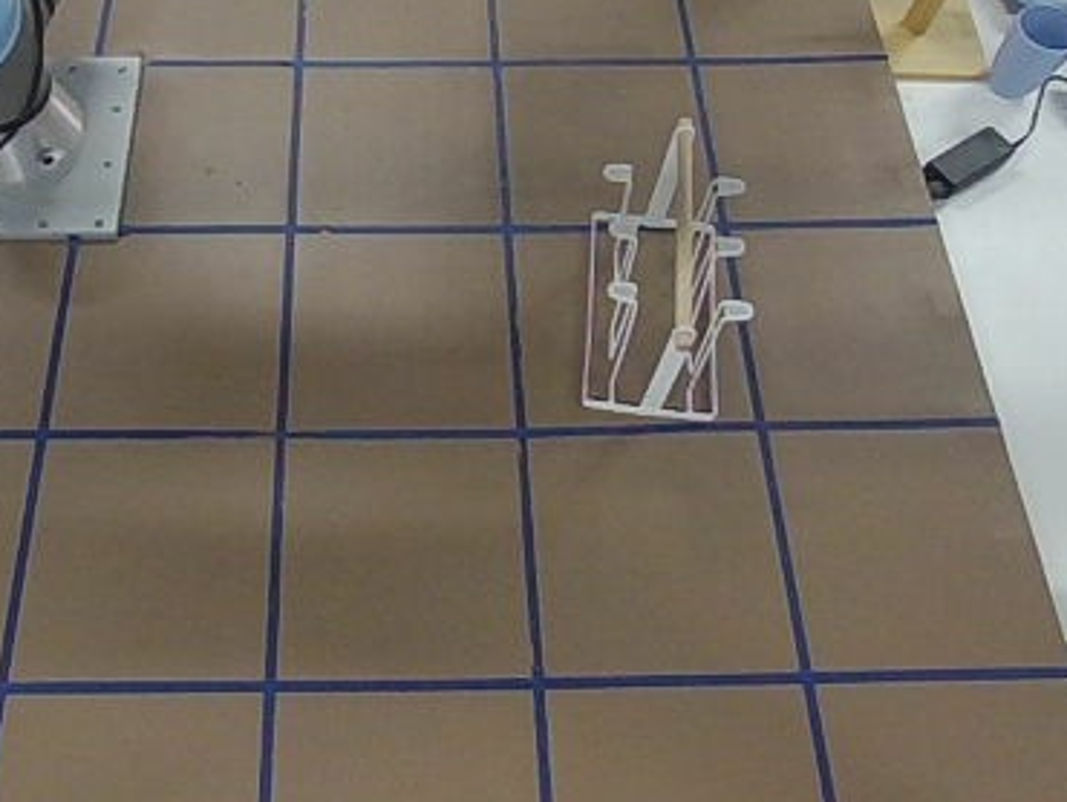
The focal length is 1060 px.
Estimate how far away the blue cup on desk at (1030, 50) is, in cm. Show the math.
Edge pixels: (993, 86), (1066, 13)
Real size ≈ 12.1 cm
Size in pixels = √((1066 - 993)² + (86 - 13)²) = 103 px
Depth = focal length × real size / size in pixels = 1060 × 12.1 / 103 = 124.5 cm
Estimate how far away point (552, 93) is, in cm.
126.9
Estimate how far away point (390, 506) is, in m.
1.027
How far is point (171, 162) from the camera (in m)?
1.229
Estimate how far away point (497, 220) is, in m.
1.186
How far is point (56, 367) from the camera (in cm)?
109.8
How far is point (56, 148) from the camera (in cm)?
117.4
